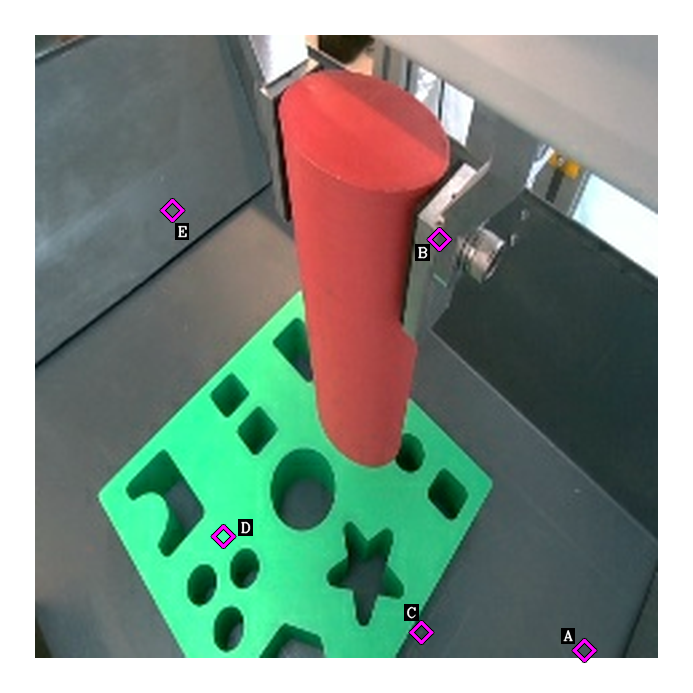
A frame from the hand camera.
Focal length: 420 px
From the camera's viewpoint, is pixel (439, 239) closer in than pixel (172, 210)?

Yes.

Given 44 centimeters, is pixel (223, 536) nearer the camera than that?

Yes.

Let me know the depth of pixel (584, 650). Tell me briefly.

Somewhere near 33.8 centimeters.

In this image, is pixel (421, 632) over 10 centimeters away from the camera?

Yes.

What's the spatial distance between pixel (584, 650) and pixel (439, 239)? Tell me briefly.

The distance is about 34.8 centimeters.

